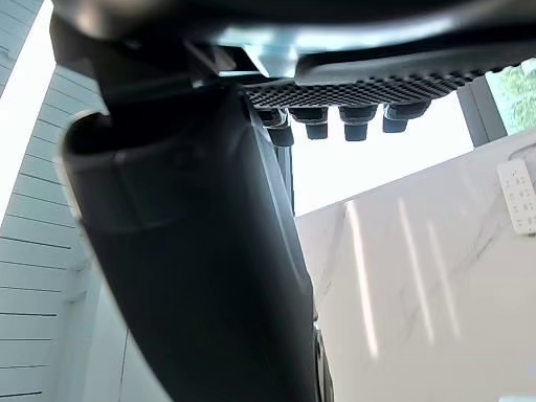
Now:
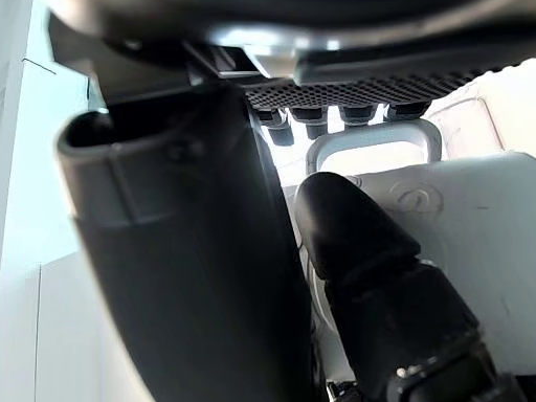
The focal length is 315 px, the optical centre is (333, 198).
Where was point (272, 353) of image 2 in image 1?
on the gripper
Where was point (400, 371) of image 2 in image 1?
out of view
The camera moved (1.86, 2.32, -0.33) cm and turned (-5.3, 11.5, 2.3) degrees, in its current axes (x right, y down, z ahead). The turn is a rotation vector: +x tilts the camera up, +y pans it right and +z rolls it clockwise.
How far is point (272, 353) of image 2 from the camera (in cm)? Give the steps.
Same point in image 1: it moves with the camera, so can't triangulate
Depth by eye ≈ 6.0 cm
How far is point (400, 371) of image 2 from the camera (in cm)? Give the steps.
Same point in image 1: out of view, so can't triangulate
Depth by eye ≈ 6.4 cm
